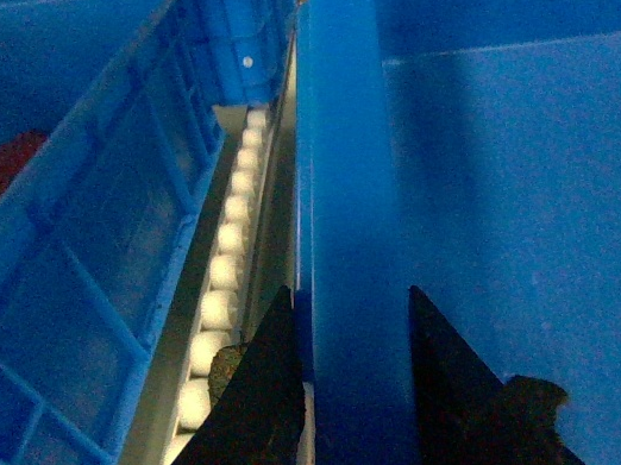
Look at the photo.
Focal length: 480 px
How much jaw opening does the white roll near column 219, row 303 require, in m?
I'd put it at 0.028m.
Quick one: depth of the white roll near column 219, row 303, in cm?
It's about 36.9cm away.
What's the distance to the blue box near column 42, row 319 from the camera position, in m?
That's 0.235m.
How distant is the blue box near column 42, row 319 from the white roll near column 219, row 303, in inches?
About 5.9in.
